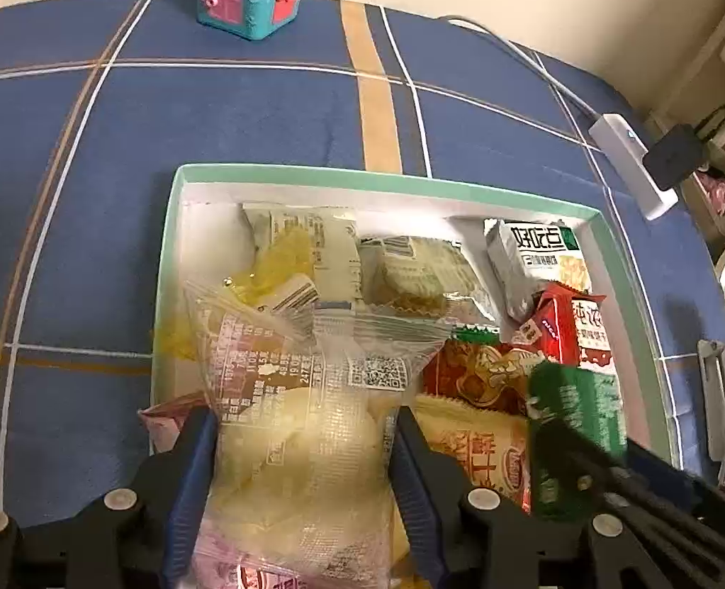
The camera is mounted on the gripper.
1. Need depth of the box located at column 373, row 183 from the camera. In millimetres, please. Write null for anything that's not in the picture.
Roughly 242 millimeters
2. How long would a straight line from the point at column 186, row 266 to the point at column 431, row 405 be in millimetres?
Roughly 139 millimeters
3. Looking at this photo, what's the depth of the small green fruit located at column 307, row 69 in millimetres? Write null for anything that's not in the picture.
null
